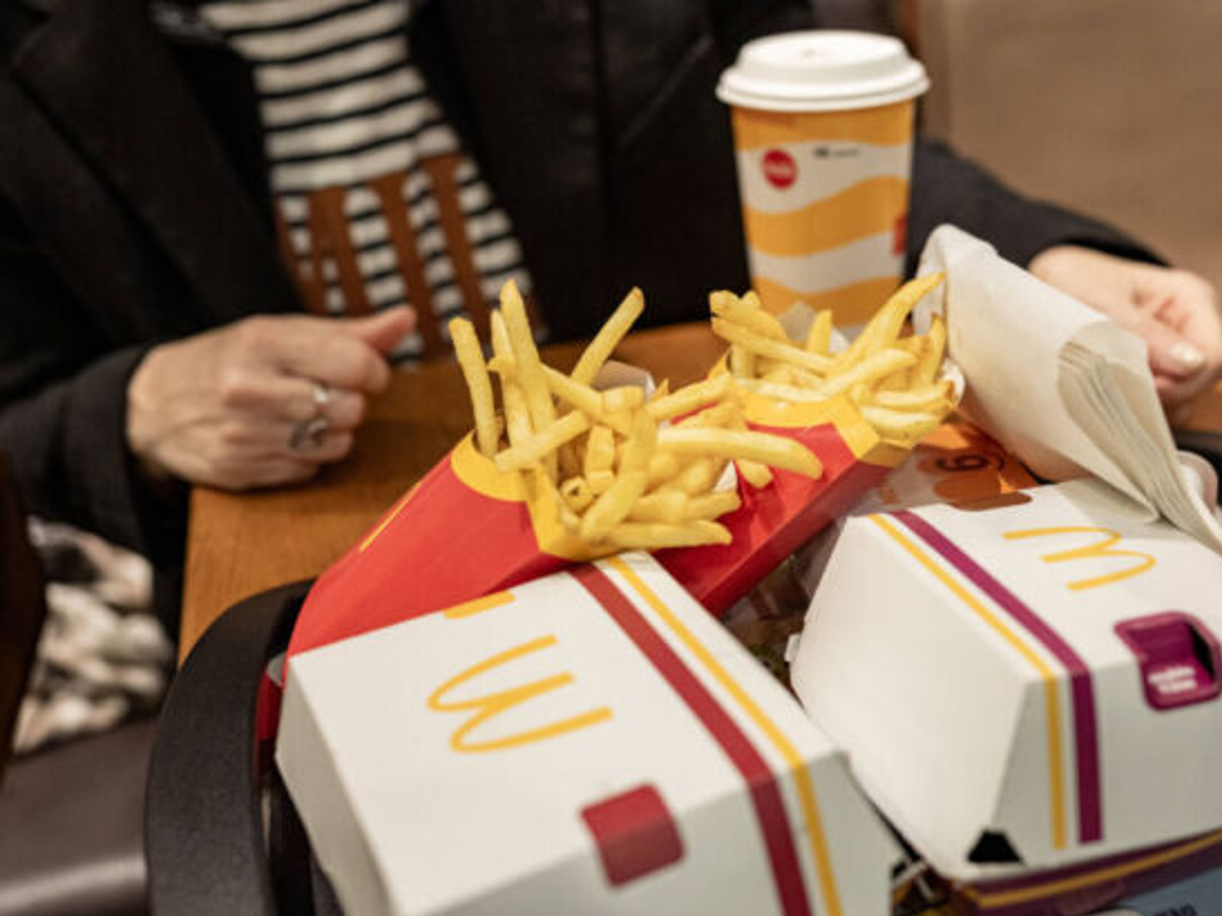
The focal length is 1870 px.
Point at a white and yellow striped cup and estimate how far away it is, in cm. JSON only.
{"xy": [825, 166], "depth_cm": 78.4}
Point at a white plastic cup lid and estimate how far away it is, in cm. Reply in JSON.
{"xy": [823, 72], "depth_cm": 76.7}
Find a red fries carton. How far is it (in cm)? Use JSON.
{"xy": [441, 550], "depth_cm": 57.9}
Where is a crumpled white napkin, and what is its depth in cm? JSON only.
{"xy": [1057, 383], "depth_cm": 57.1}
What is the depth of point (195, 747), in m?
0.577
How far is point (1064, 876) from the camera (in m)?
0.511
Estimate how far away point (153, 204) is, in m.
1.028
